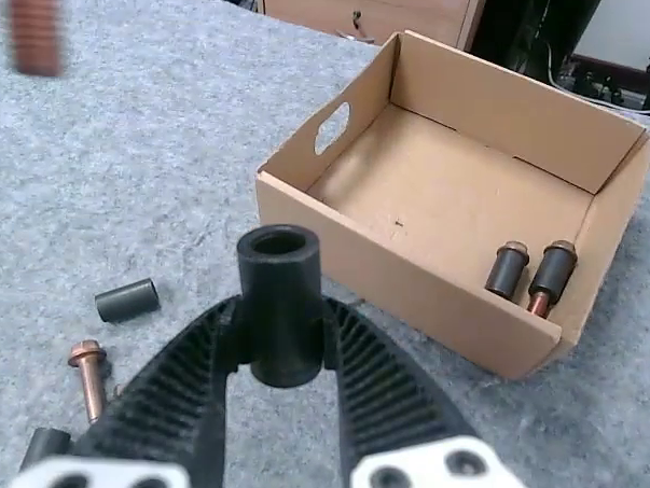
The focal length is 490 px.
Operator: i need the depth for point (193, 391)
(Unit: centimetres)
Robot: 9.8 cm
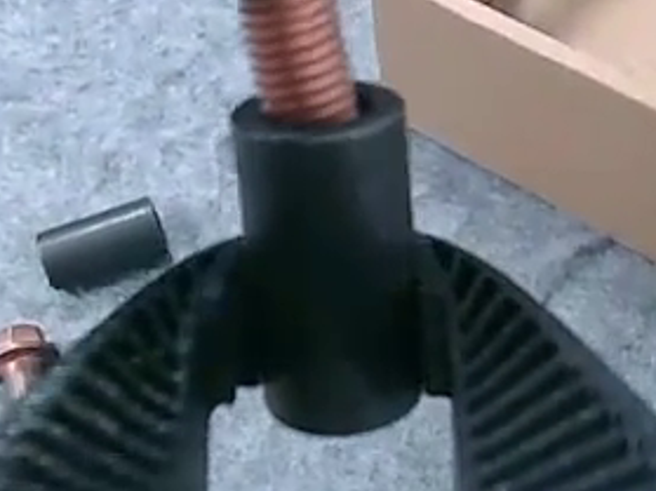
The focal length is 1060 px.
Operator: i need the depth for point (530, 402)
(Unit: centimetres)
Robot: 10.7 cm
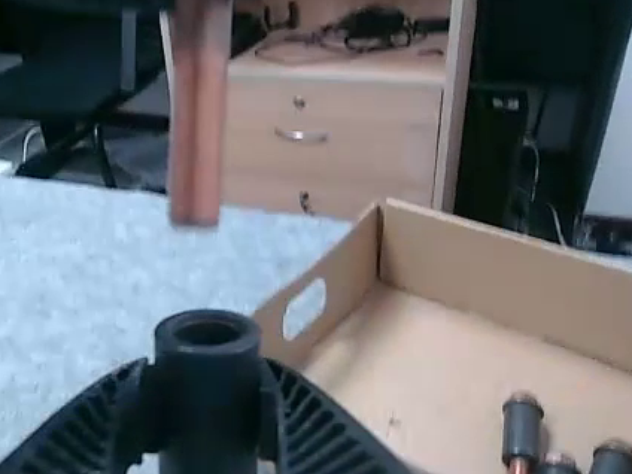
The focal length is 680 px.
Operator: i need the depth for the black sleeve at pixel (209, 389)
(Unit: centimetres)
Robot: 12.0 cm
